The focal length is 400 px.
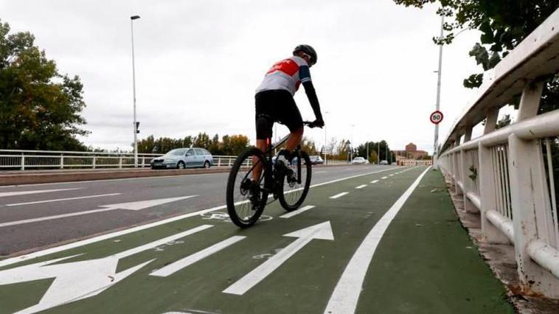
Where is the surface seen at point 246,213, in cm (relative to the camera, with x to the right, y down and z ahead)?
(-37, 63, 454)

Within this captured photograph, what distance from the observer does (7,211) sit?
581 centimetres

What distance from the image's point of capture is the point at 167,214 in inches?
221

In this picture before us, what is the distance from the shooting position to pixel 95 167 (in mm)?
23938

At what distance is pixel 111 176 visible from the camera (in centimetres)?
1475

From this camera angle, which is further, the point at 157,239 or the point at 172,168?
the point at 172,168

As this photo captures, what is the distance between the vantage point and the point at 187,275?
2.75 metres

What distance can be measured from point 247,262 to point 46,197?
6.17 m

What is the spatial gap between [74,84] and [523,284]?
5083 cm

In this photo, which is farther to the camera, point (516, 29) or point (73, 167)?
point (73, 167)

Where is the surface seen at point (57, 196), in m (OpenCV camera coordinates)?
(-4.35, 0.77, 7.91)

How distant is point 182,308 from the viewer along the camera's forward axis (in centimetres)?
219

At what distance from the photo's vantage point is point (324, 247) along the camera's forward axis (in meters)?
3.55

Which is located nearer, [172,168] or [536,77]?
[536,77]

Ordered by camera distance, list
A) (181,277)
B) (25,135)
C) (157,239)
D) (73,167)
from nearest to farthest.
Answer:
1. (181,277)
2. (157,239)
3. (73,167)
4. (25,135)

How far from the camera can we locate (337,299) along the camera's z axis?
2318mm

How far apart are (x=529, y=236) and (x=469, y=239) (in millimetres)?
1526

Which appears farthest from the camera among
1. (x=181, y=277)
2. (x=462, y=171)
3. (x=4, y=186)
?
(x=4, y=186)

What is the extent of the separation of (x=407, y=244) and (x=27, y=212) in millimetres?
5130

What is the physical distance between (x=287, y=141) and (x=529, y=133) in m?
3.39

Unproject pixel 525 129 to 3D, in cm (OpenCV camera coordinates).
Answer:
(131, -15, 215)

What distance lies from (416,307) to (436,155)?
1181 inches

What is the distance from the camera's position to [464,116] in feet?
16.0
